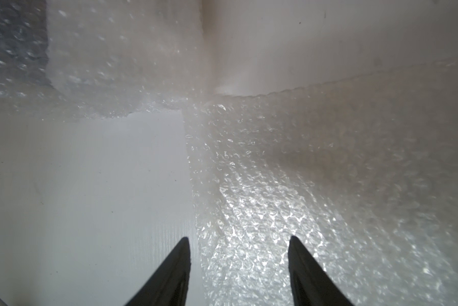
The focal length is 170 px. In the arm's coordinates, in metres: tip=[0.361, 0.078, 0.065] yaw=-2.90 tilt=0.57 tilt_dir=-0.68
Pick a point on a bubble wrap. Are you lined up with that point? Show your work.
Bubble wrap: at (343, 164)
Spot straight below the gripper: (259, 213)
Offset right in the picture ≈ 0.061 m
Offset up in the picture ≈ 0.042 m
Picture right, in the arm's axes = (cos(yaw), sin(yaw)) = (cos(-2.90), sin(-2.90)) = (-0.971, -0.239)
Picture up, in the arm's axes = (-sin(yaw), cos(yaw)) = (0.239, -0.971)
Move = offset right × picture right + offset up × picture up = 0.061 × (-0.971, -0.239) + 0.042 × (0.239, -0.971) = (-0.049, -0.055) m
Goal = tip + move = (0.361, 0.078) + (-0.049, -0.055) = (0.312, 0.023) m
Distance to move = √((-0.049)² + (-0.055)²) = 0.074 m
Lined up (within 0.02 m)? 0.074 ≥ 0.02, so no
